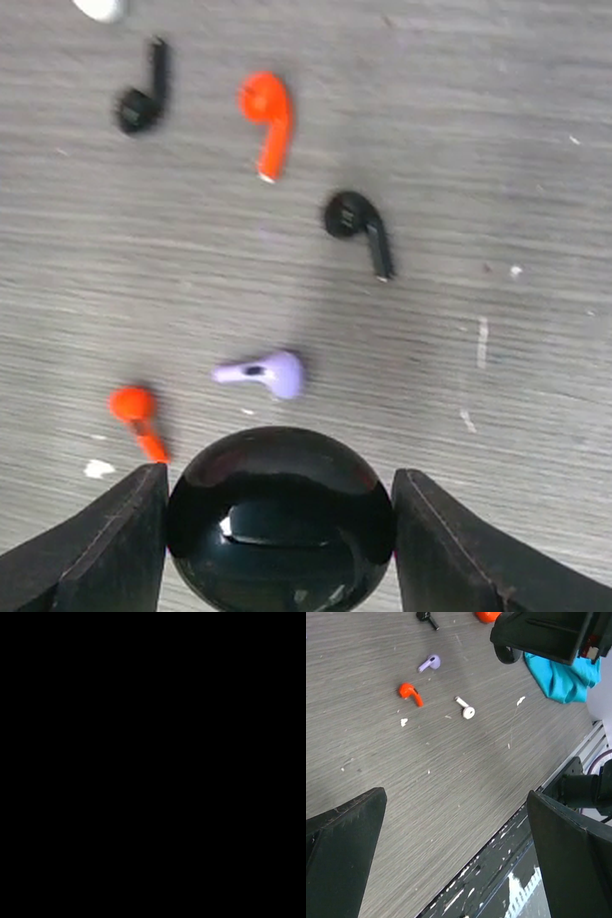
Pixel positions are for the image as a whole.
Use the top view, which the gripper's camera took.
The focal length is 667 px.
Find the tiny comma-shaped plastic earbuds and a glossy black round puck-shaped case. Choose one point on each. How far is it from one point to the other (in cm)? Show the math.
Tiny comma-shaped plastic earbuds: at (269, 117), depth ≈ 21.3 cm
Glossy black round puck-shaped case: at (279, 524), depth ≈ 12.9 cm
Difference across the image ≈ 11.6 cm
Depth difference = 21.3 - 12.9 = 8.4 cm
Straight-line distance = sqrt(difference across the image^2 + depth difference^2) = sqrt(11.6^2 + 8.4^2) = 14.3 cm
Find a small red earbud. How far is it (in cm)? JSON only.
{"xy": [137, 416], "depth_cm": 24.1}
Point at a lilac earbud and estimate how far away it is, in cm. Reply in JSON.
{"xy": [261, 374], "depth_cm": 22.4}
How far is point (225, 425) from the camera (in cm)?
24.6
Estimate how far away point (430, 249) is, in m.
0.216
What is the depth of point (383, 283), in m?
0.222
